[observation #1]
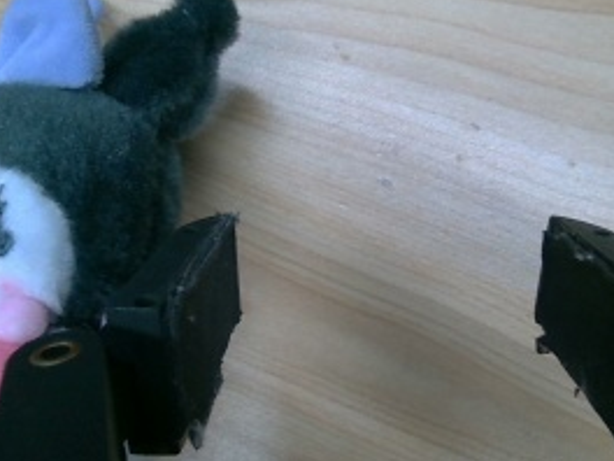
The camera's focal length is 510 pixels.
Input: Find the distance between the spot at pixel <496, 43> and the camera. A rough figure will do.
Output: 15 centimetres
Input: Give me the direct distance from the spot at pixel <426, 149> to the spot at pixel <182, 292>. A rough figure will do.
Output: 10 centimetres
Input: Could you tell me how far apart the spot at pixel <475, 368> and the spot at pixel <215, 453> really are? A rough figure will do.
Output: 7 centimetres
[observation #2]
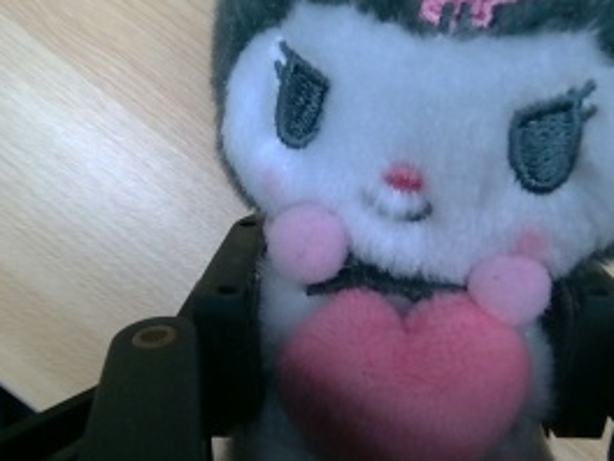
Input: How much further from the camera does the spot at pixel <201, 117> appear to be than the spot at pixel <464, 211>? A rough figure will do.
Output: 8 centimetres
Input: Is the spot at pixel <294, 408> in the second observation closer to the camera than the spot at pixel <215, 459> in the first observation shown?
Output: yep
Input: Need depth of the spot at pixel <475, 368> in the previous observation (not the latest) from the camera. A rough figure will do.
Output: 13 centimetres
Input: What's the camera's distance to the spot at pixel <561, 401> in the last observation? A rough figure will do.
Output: 8 centimetres
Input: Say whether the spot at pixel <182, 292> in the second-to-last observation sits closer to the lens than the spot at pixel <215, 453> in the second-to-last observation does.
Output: yep
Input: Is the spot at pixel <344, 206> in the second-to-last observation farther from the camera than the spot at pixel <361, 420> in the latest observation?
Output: yep
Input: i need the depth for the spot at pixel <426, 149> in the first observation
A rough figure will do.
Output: 15 centimetres
